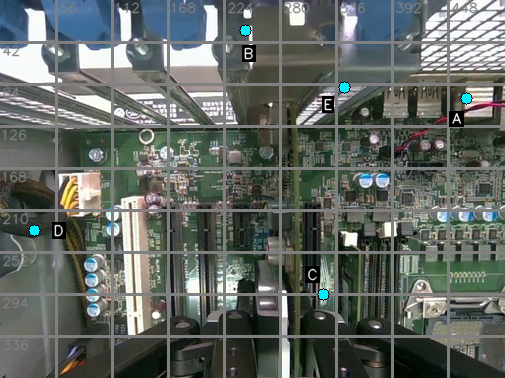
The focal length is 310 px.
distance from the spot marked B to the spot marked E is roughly 3.3 cm
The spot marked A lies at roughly 15.1 cm from the camera.
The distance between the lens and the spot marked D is 13.1 cm.
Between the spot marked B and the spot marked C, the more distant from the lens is the spot marked C.
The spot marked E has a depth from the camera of 8.7 cm.
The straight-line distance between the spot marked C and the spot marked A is 13.0 cm.
